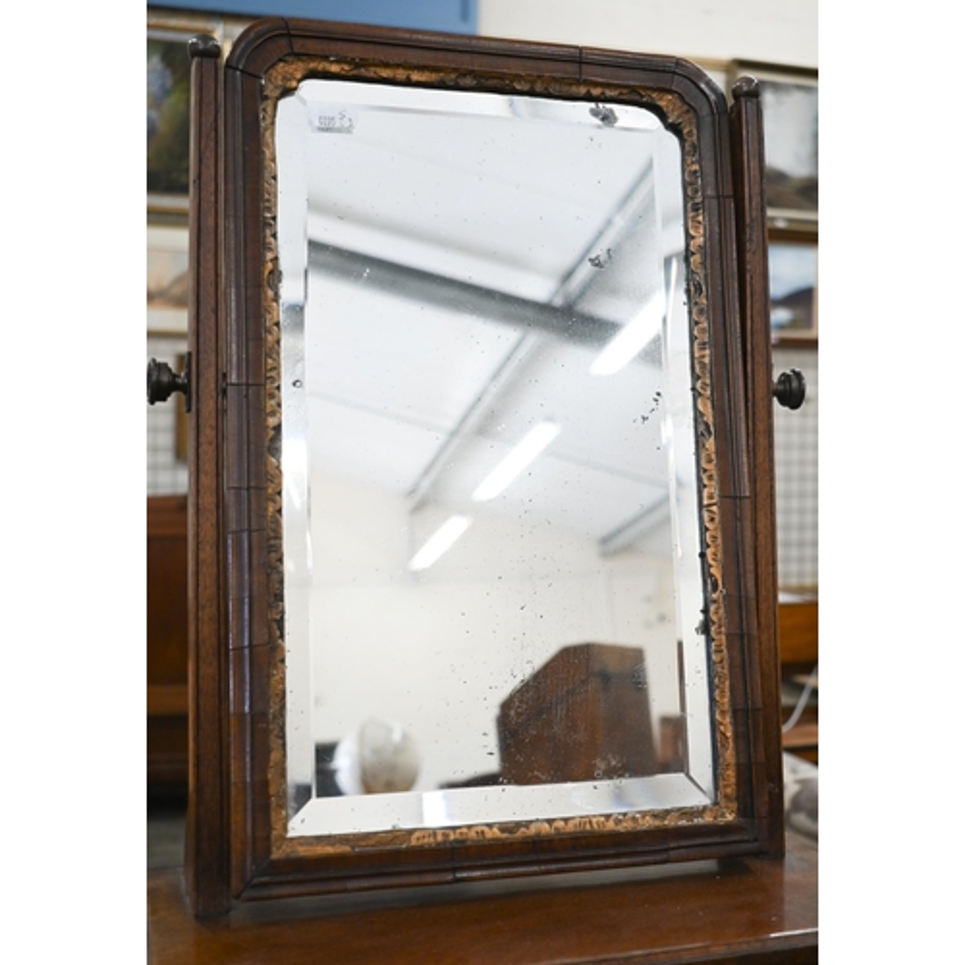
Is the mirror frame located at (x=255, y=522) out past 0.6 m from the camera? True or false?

true

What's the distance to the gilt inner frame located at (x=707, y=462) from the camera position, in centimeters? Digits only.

112

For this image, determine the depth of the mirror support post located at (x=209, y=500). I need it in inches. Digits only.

41

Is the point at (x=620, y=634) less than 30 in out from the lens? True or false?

false

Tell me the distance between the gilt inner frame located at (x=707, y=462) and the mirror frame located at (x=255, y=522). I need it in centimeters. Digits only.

32

